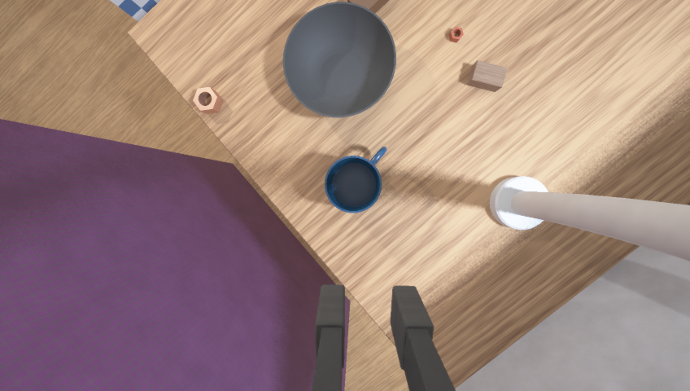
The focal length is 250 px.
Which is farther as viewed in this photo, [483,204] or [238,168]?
[238,168]

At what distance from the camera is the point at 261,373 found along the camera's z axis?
510 mm

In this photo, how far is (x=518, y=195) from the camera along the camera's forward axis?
0.40m

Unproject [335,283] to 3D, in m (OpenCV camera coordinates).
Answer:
(-0.047, 0.448, 1.244)

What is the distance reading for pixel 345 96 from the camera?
43.4cm

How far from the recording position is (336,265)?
449mm

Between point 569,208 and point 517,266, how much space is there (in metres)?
0.18

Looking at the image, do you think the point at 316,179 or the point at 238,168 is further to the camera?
the point at 238,168

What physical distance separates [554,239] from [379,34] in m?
0.46

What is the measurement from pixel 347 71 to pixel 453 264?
390 millimetres

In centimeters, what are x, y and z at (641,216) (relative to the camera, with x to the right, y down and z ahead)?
(25.2, 1.8, 20.8)

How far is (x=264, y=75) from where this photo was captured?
1.458 feet

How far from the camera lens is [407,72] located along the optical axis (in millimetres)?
431

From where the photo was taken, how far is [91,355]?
31.8 cm

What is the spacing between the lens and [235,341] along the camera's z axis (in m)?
0.51

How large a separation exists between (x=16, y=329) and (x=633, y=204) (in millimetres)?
658

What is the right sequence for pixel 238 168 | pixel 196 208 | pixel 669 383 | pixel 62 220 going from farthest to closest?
pixel 238 168, pixel 196 208, pixel 62 220, pixel 669 383
